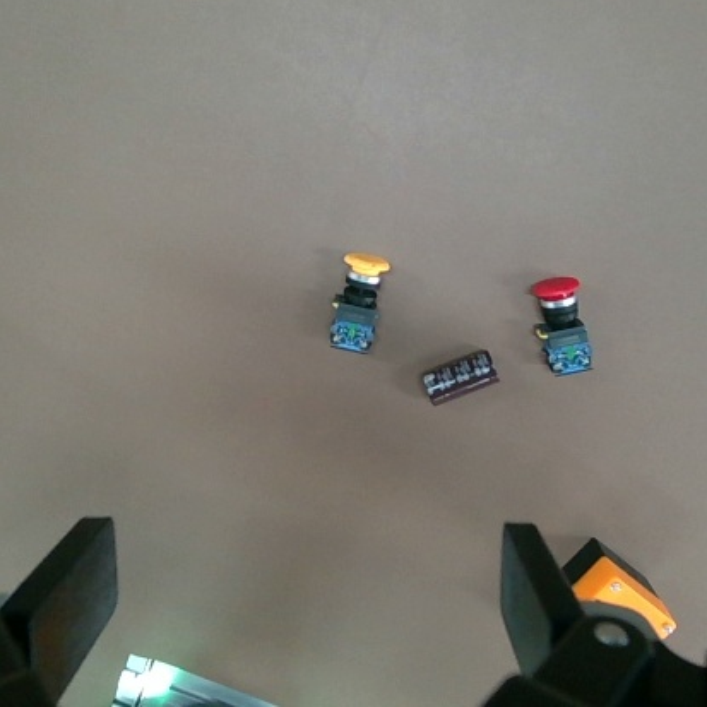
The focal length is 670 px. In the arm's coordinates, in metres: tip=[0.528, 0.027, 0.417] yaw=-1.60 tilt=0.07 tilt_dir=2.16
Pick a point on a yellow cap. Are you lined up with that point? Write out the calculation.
Yellow cap: at (363, 262)
Where the gripper would land: (369, 294)
Offset right in the image: about -0.004 m
Offset up in the image: about 0.028 m
Image right, in the arm's axes = (cos(yaw), sin(yaw)) = (cos(-1.60), sin(-1.60)) = (-0.029, -1.000)
Image up, in the arm's axes = (-sin(yaw), cos(yaw)) = (1.000, -0.029)
Move = offset right * image right + offset up * image up = -0.004 * (-0.029, -1.000) + 0.028 * (1.000, -0.029) = (0.028, 0.003) m
New position = tip + move = (0.528, 0.027) + (0.028, 0.003) = (0.556, 0.030) m
Distance to move = sqrt(0.028^2 + 0.003^2) = 0.028 m
Lined up (within 0.02 m)? 0.028 >= 0.02, so no
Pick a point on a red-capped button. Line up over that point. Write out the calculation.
Red-capped button: at (557, 288)
Where the gripper would land: (369, 294)
Offset right in the image: about 0.155 m
Offset up in the image: about 0.006 m
Image right, in the arm's axes = (cos(yaw), sin(yaw)) = (cos(-1.60), sin(-1.60)) = (-0.029, -1.000)
Image up, in the arm's axes = (-sin(yaw), cos(yaw)) = (1.000, -0.029)
Move = offset right * image right + offset up * image up = 0.155 * (-0.029, -1.000) + 0.006 * (1.000, -0.029) = (0.002, -0.155) m
New position = tip + move = (0.528, 0.027) + (0.002, -0.155) = (0.530, -0.128) m
Distance to move = sqrt(0.002^2 + (-0.155)^2) = 0.155 m
Lined up before moving (within 0.02 m)? 0.155 >= 0.02, so no
